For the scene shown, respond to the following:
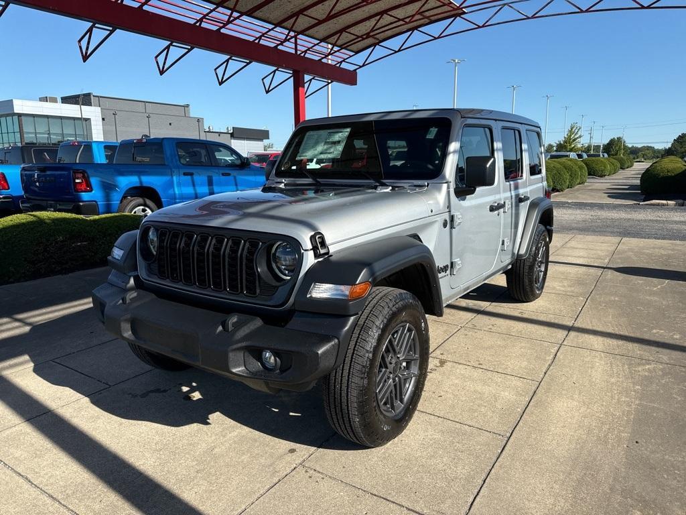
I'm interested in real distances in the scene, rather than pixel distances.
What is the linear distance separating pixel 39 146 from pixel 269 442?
13.0m

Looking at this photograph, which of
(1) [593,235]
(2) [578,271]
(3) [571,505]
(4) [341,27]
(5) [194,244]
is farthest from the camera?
(4) [341,27]

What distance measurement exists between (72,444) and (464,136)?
3371mm

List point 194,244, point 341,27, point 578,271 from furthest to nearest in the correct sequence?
point 341,27
point 578,271
point 194,244

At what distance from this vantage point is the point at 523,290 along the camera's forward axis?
5.30 metres

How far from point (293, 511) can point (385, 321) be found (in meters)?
1.00

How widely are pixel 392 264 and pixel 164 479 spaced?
5.31 ft

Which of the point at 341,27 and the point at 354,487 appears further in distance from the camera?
the point at 341,27

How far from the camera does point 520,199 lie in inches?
195

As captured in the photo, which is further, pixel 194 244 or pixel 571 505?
pixel 194 244

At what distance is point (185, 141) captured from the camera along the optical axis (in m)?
9.55

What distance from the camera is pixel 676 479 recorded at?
254 centimetres

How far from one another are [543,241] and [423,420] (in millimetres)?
3221

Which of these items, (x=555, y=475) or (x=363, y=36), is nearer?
(x=555, y=475)

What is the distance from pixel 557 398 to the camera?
3385 mm

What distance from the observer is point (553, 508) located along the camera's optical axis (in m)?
2.35

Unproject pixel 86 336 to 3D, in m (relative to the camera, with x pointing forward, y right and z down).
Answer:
(4.61, -2.36, 0.73)

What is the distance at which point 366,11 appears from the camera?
491 inches

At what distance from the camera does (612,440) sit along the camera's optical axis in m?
2.88

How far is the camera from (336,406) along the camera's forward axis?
8.38ft

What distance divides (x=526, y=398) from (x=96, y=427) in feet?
9.08

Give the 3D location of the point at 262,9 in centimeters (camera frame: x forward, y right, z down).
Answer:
(1139, -182, -562)

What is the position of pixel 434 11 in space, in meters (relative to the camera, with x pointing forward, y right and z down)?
(13.57, 2.47, -6.64)
